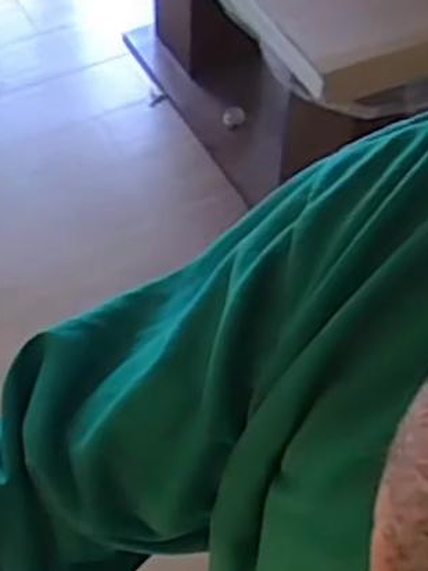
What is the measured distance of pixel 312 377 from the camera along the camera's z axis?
27.8 cm

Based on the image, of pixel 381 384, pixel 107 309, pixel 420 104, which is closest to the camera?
pixel 381 384

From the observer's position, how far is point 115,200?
7.135 feet

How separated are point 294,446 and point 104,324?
0.402ft

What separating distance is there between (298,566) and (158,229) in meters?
1.86

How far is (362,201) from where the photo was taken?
0.28 meters

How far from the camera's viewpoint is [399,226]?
26.7 centimetres

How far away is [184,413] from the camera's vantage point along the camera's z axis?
332 millimetres

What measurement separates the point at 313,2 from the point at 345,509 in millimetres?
1226

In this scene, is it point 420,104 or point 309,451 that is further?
point 420,104

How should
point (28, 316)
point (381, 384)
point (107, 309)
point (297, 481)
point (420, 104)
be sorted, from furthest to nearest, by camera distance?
1. point (28, 316)
2. point (420, 104)
3. point (107, 309)
4. point (297, 481)
5. point (381, 384)

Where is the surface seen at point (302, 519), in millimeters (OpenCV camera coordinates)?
(30, 78, 295)

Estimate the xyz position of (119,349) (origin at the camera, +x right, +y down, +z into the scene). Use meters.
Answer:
(-0.041, 0.028, 0.381)

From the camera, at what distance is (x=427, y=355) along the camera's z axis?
0.26 meters

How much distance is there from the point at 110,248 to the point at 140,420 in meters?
1.81

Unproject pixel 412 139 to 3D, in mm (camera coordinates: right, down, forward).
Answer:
(62, -46, 287)

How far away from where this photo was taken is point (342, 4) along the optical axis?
138.2cm

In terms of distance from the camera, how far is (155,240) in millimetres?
2132

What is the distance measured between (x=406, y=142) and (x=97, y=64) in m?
2.40

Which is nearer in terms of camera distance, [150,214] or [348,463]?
[348,463]

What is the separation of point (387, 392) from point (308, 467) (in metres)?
0.04

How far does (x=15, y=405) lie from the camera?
36.3cm

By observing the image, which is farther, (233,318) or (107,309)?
(107,309)
